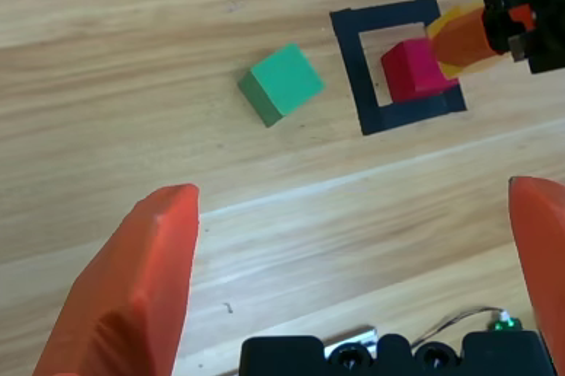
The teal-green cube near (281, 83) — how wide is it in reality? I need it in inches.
2.1 in
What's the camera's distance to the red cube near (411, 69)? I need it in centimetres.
Its depth is about 43.2 cm.
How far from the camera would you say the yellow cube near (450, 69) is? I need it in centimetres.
It's 39.7 cm away.
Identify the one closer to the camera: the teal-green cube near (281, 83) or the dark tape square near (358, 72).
The teal-green cube is closer to the camera.
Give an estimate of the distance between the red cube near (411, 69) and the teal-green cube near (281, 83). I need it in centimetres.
About 10.3 cm.
